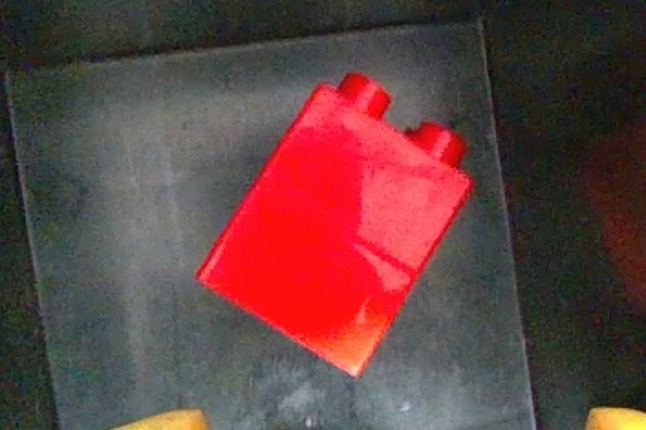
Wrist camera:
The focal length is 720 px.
I need the width of the red lego seen at (324,246).
(A) 1.5 cm
(B) 6.4 cm
(C) 3.1 cm
(D) 13.5 cm
C
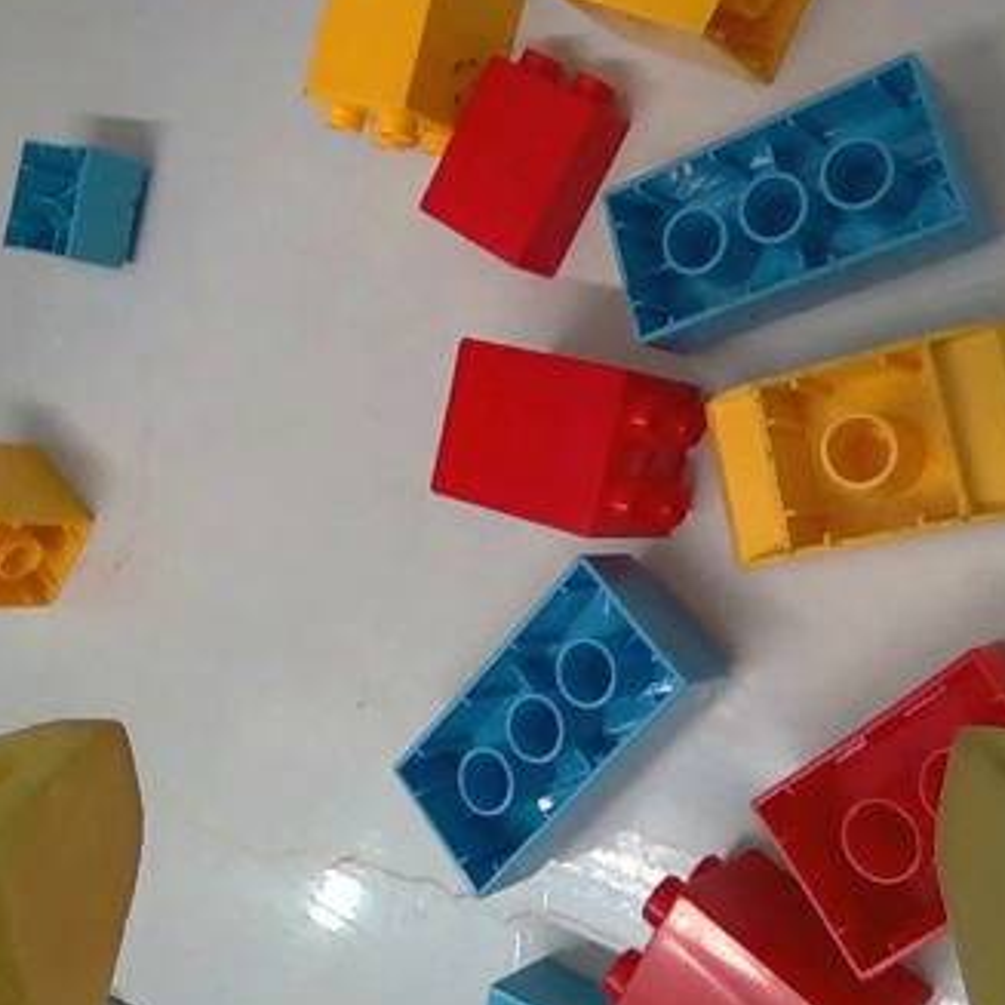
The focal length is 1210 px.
I need the width of the small blue lego seen at (75,201).
(A) 2.0 cm
(B) 3.8 cm
B
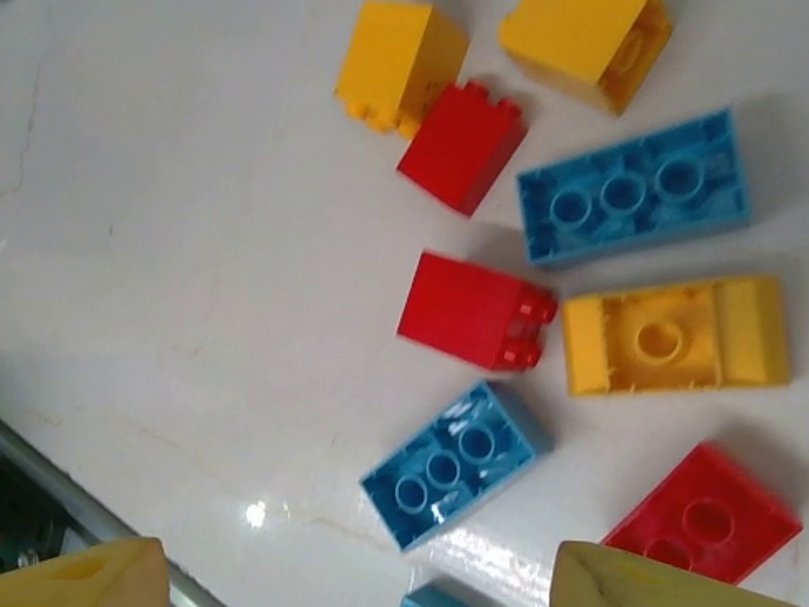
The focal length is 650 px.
I need the width of the long blue brick seen at (664,186).
(A) 5.1 cm
(B) 3.3 cm
B
